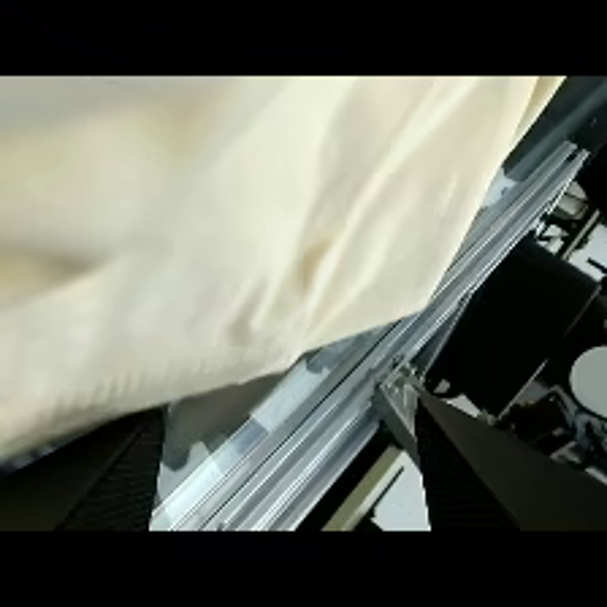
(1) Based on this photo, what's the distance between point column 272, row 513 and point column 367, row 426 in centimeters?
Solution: about 9.3 centimeters
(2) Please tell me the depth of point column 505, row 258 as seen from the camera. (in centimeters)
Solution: about 51.1 centimeters
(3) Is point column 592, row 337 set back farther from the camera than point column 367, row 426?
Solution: yes
